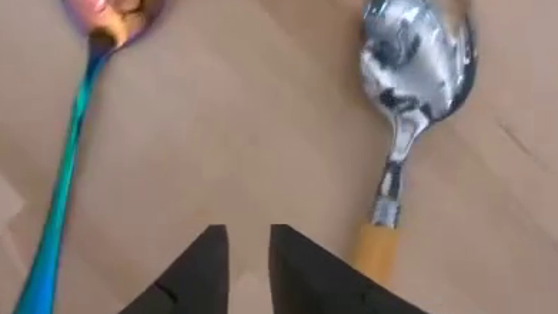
Say the depth of the rainbow-tinted spoon at (93, 74). Measure in centimetres. Number only.
16.9
From the viewpoint of this shot, is the spot at pixel (73, 219) under 9 cm away?
no
i need the depth for the spot at pixel (50, 2)
Measure in centimetres. Number only.
16.6
Where along the depth axis is the shiny spoon at (413, 62), counting from the camera in centimetres? Number only.
16.5
Depth to the spot at pixel (421, 191), please. Measure in centimetres. Number only.
18.4
Work out how far the shiny spoon at (413, 62) is from the rainbow-tinted spoon at (93, 74). Measure in centimetres. Number only.
11.5
Does the gap between the lens and the spot at pixel (86, 107) exceed 20 cm?
no
